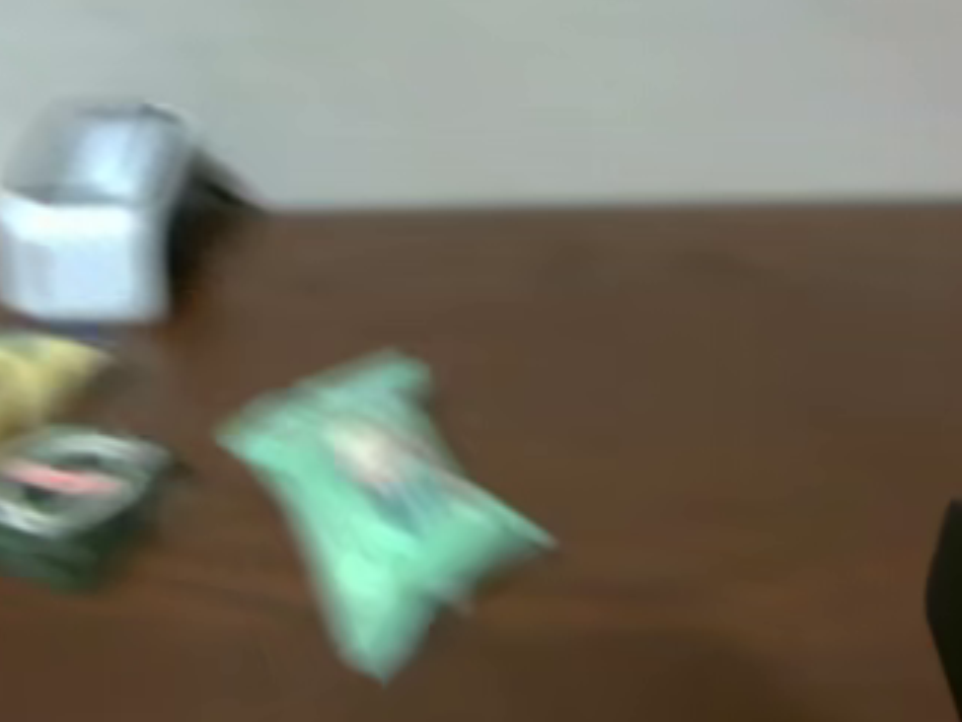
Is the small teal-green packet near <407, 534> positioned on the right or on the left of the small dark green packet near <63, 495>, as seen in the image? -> right
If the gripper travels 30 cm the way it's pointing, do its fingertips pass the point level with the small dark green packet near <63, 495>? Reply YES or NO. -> YES
